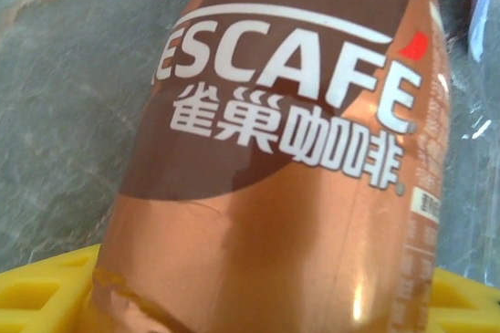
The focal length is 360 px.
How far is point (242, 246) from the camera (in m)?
0.051
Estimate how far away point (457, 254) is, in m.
0.121
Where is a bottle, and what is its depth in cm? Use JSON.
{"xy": [275, 217], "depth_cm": 5.1}
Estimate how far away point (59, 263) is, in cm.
7.8
